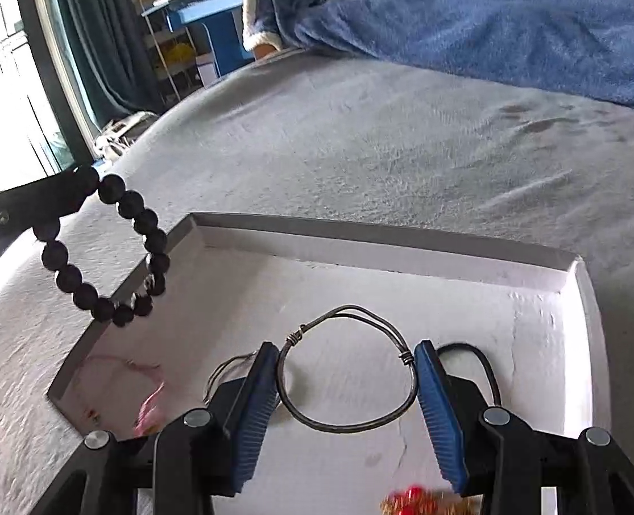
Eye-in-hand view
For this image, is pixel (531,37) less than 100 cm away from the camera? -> Yes.
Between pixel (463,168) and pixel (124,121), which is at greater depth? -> Pixel (124,121).
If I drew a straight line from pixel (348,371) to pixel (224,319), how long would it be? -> Roughly 9.4 cm.
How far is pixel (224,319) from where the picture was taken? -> Roughly 23.0 cm.
